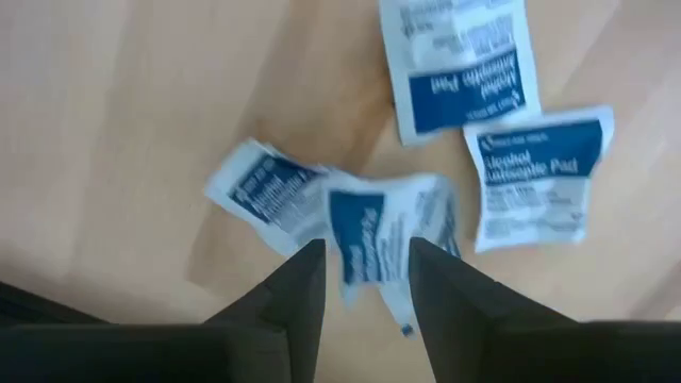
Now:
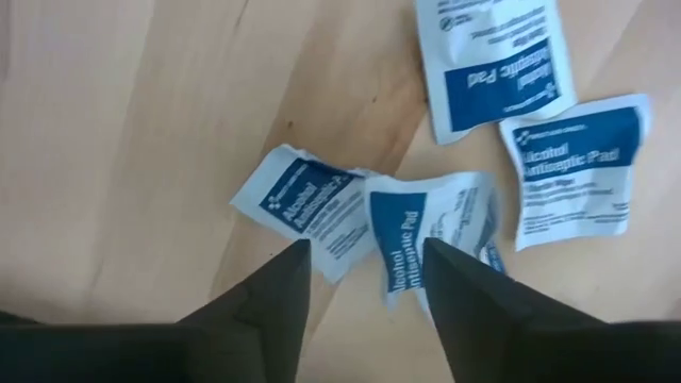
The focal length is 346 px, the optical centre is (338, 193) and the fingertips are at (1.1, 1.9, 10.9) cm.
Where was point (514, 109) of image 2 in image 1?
[478, 115]
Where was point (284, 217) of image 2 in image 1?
[253, 208]
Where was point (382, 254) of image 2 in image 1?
[340, 248]
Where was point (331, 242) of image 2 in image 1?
[296, 234]
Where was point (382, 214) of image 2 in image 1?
[341, 212]
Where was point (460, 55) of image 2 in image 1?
[424, 61]
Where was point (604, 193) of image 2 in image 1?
[563, 201]
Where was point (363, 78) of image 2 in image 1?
[331, 77]
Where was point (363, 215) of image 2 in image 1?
[323, 212]
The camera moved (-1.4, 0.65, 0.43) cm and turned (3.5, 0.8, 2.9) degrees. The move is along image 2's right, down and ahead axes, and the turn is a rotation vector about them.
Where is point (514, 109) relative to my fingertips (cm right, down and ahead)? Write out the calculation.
Same point in image 1: (478, 115)
Lens distortion: small
Without the rotation = (478, 115) rotated by (-3.5, -0.8, -2.9) degrees = (467, 131)
Parallax in x = 467 - 514 = -47 px
Pixels from centre = 467 - 338 = 129 px
Depth = (focal length * move right - pixels from centre * move ahead) / parallax = (346 * (-1.4) - 129 * 0.43) / (-47) = (-484.4 - 55.47) / (-47) = -539.87 / (-47) = 11.5 cm
Right of the camera = (x - centre x) * depth / focal length = (514 - 338) * 11.5 / 346 = 5.8 cm
Down from the camera = (y - centre y) * depth / focal length = (109 - 193) * 11.5 / 346 = -2.8 cm
From the fingertips = (right, down, depth) - fingertips = (5.8, -2.8, 11.5) - (1.1, 1.9, 10.9) = (4.7, -4.7, 0.6) cm
Is that point where the fingertips would close? no
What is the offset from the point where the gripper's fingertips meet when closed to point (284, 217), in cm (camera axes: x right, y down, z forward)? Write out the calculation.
Same point in image 1: (253, 208)
Lens distortion: small
Without the rotation = (253, 208) rotated by (-3.5, -0.8, -2.9) degrees = (249, 234)
Parallax in x = 249 - 284 = -35 px
Pixels from centre = 249 - 338 = -89 px
Depth = (focal length * move right - pixels from centre * move ahead) / parallax = (346 * (-1.4) - (-89) * 0.43) / (-35) = (-484.4 - (-38.27)) / (-35) = -446.13 / (-35) = 12.7 cm
Right of the camera = (x - centre x) * depth / focal length = (284 - 338) * 12.7 / 346 = -2.0 cm
Down from the camera = (y - centre y) * depth / focal length = (217 - 193) * 12.7 / 346 = 0.9 cm
From the fingertips = (right, down, depth) - fingertips = (-2.0, 0.9, 12.7) - (1.1, 1.9, 10.9) = (-3.1, -1.0, 1.8) cm
Is that point where the fingertips would close? no
